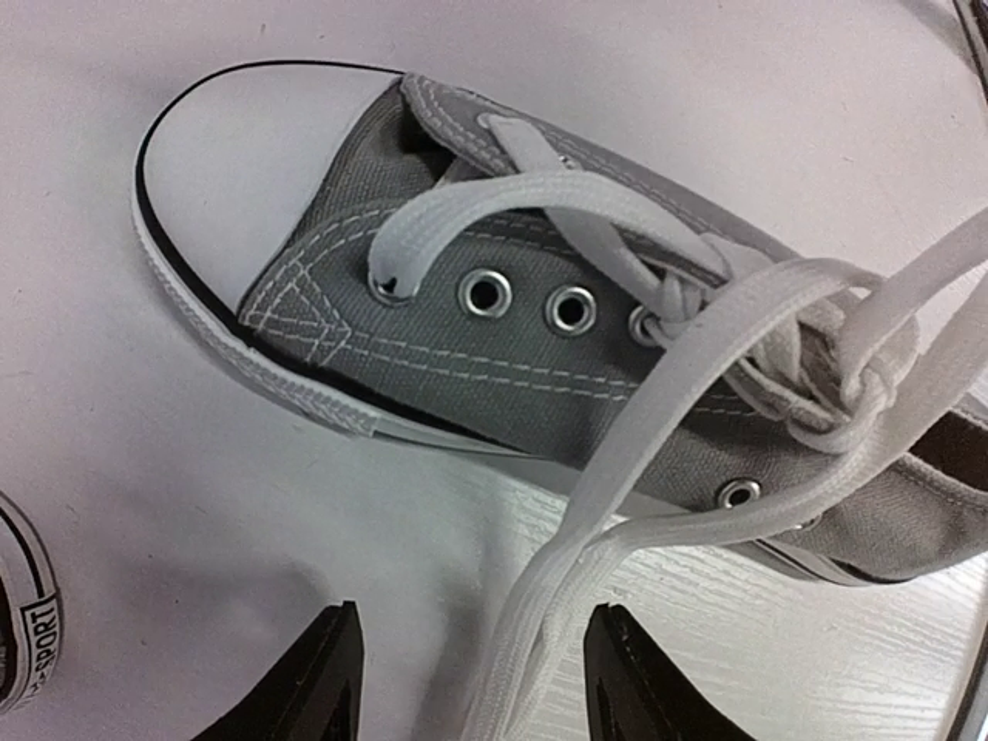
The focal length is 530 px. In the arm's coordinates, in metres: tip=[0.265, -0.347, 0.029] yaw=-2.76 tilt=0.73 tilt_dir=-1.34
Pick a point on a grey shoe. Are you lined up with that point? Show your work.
Grey shoe: at (275, 169)
Where the gripper would land if lowered vertically: (468, 602)
Gap right in the image ≈ -0.043 m
Gap up in the image ≈ 0.086 m
Image right, in the arm's axes = (cos(yaw), sin(yaw)) = (cos(-2.76), sin(-2.76)) = (-0.928, -0.372)
Image up, in the arm's axes = (-sin(yaw), cos(yaw)) = (0.372, -0.928)
Move = gap right · image right + gap up · image up = -0.043 · (-0.928, -0.372) + 0.086 · (0.372, -0.928) = (0.072, -0.064) m
Goal = tip + move = (0.265, -0.347) + (0.072, -0.064) = (0.337, -0.411) m
Distance to move = √(0.072² + (-0.064)²) = 0.096 m
Lined up (within 0.02 m)? 0.096 ≥ 0.02, so no
